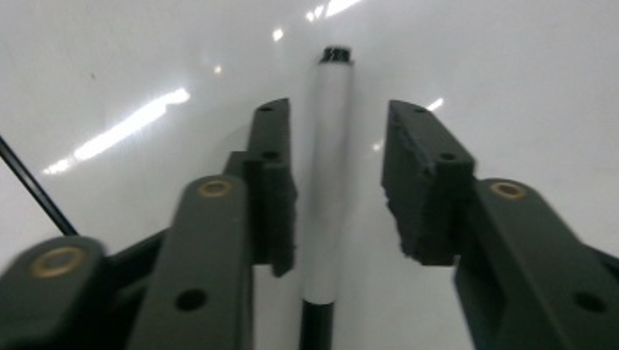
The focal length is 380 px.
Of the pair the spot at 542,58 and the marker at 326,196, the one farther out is the spot at 542,58.
